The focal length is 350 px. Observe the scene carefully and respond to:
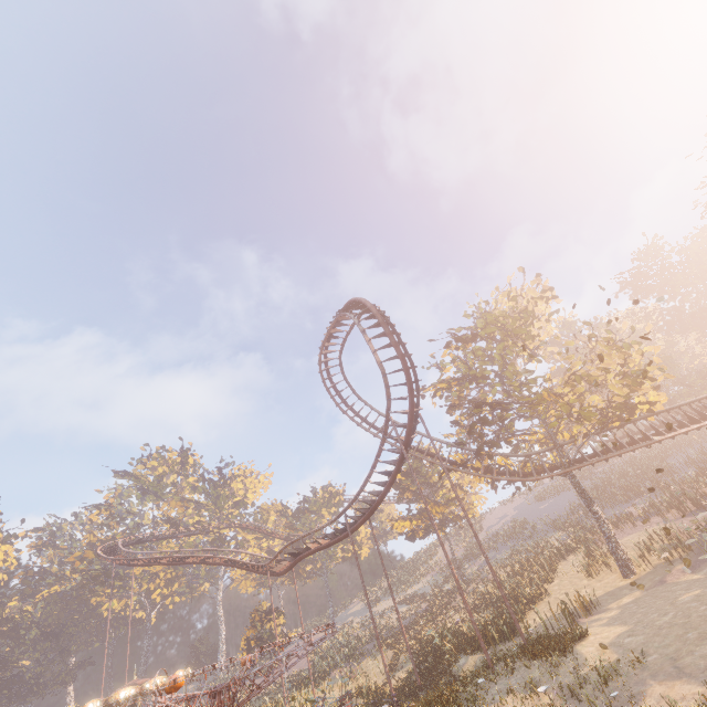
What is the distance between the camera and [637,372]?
47.3 ft

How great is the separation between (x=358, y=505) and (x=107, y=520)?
4774cm

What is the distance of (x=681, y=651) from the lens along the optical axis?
9.98m

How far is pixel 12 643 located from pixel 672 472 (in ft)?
291

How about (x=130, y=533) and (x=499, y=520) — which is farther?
(x=130, y=533)

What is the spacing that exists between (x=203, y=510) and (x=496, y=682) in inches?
2498

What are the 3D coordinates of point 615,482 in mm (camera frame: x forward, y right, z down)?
(45781, 33978, 16667)

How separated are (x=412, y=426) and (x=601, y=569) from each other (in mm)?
17625

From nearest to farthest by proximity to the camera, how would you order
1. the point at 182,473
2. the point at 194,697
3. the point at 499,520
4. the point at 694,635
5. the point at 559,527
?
1. the point at 694,635
2. the point at 194,697
3. the point at 559,527
4. the point at 499,520
5. the point at 182,473

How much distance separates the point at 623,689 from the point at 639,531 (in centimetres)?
2324

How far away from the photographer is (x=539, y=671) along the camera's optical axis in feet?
40.5

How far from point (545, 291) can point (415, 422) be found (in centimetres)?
1545

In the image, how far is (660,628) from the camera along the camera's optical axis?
1205cm

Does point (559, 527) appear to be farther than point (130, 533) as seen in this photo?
No

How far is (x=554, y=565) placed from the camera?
29.5 m

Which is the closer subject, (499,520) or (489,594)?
(489,594)

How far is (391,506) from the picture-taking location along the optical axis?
71938 mm

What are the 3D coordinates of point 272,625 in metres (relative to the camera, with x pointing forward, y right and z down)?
(40.53, -9.31, 31.22)

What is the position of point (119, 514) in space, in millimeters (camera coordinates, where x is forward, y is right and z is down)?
(65812, -43498, 29924)

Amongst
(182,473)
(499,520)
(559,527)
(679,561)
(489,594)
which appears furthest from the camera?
(182,473)

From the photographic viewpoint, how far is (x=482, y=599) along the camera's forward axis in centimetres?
3030

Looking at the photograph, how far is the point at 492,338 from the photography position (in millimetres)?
27922

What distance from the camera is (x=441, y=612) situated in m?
34.1
